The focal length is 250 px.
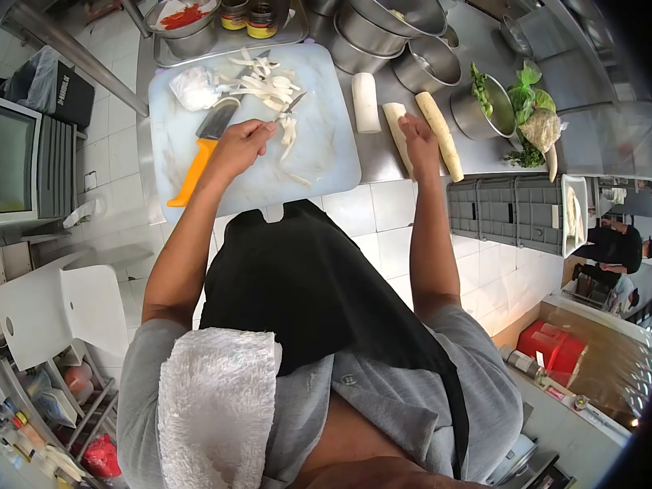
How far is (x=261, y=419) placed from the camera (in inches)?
4.81

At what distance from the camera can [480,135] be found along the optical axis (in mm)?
575

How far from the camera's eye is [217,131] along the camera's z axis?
39.0 cm

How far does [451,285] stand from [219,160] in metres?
0.41

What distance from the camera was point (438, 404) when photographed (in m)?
0.16

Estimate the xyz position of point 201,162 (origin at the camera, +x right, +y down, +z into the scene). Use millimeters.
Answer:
(-210, -143, 378)

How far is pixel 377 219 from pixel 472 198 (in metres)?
0.61

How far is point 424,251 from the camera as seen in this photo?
38.7 centimetres

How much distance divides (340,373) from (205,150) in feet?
1.31

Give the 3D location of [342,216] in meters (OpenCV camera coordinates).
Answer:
(0.095, -0.155, 1.410)

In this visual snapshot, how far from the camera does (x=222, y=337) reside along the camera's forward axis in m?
0.16

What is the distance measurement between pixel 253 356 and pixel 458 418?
0.590 ft

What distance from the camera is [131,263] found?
1.08 m

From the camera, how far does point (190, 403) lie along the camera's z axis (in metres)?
0.11

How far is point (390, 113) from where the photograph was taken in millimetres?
478

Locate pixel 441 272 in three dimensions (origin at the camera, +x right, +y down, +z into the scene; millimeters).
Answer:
(189, 45, 376)
